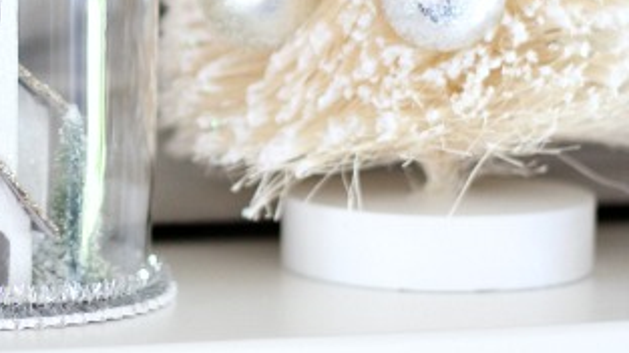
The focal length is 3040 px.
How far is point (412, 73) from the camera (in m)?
0.59
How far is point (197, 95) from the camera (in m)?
0.63
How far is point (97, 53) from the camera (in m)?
0.63
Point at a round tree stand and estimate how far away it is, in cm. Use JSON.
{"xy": [439, 233], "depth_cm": 61.0}
